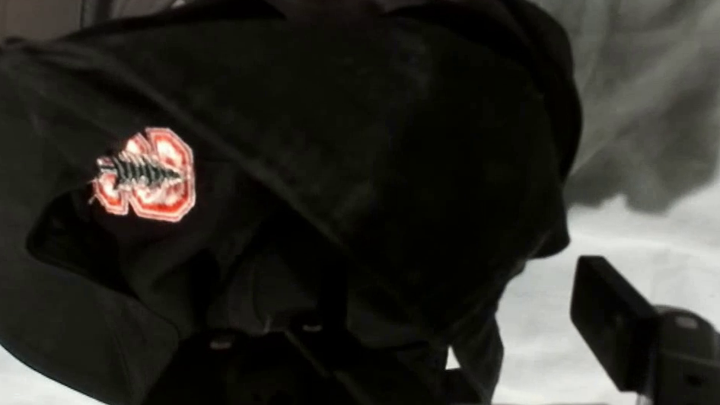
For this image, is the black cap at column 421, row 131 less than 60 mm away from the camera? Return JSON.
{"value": false}
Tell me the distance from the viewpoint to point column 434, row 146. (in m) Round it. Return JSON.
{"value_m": 0.12}
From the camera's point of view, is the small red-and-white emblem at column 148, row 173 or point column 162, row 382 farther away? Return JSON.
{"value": "small red-and-white emblem at column 148, row 173"}
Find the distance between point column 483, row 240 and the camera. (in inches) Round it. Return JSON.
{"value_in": 5}
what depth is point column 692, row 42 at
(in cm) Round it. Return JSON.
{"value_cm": 19}
